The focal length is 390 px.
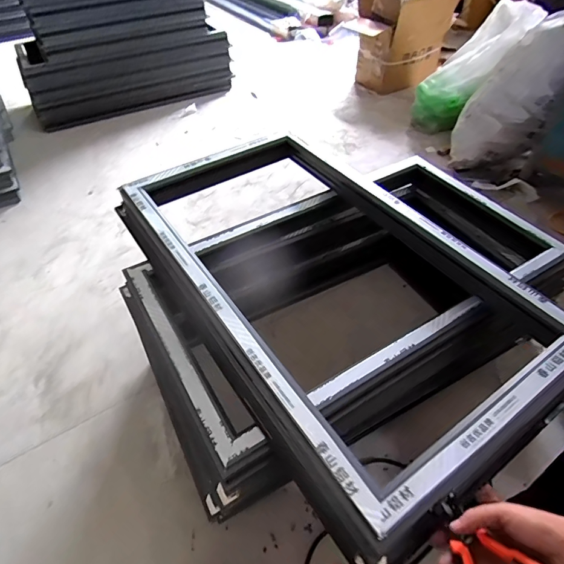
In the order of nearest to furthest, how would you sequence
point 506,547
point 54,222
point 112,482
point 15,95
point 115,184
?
point 506,547
point 112,482
point 54,222
point 115,184
point 15,95

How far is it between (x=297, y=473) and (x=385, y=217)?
0.585 m

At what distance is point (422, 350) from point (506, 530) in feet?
1.123

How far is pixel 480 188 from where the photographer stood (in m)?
1.746

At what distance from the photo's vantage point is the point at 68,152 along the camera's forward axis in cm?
196.7

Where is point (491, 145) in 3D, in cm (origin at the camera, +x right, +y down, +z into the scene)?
(95.4, -61.8, 179.3)

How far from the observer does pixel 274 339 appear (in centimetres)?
149.4

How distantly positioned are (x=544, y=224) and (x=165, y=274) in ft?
5.214

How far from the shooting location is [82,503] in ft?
2.952

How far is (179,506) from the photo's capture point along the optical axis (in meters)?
0.867

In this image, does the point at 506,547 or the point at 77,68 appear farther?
the point at 77,68

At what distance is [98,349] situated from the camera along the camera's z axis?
3.782 ft

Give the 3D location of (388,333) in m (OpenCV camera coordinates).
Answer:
(0.384, 0.190, 1.407)

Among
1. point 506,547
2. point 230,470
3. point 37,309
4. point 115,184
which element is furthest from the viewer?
point 115,184

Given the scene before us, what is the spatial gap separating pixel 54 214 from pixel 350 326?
1.290 metres

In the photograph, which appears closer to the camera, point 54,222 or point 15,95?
point 54,222

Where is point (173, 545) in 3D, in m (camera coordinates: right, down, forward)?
(-0.236, 0.570, 0.823)

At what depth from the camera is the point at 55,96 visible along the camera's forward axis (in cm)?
206.8

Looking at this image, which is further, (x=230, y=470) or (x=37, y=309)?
(x=37, y=309)

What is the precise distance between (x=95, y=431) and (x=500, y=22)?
6.866 ft

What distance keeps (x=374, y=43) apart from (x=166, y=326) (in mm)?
2300

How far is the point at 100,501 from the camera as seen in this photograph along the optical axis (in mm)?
901

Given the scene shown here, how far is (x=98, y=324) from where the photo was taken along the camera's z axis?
47.31 inches
